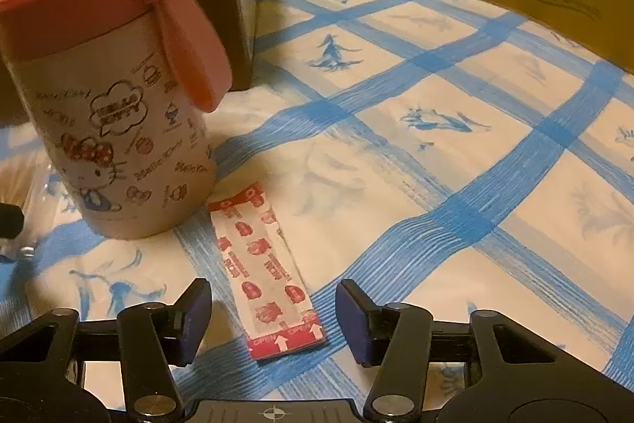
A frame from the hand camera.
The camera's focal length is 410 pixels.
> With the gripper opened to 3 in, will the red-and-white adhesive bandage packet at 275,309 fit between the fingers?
yes
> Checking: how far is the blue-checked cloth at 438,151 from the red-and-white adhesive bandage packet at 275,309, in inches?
Straight line: 5 in.
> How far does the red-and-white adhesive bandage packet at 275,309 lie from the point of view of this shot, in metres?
It's about 0.16 m away.
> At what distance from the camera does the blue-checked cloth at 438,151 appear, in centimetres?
Close to 22 cm.
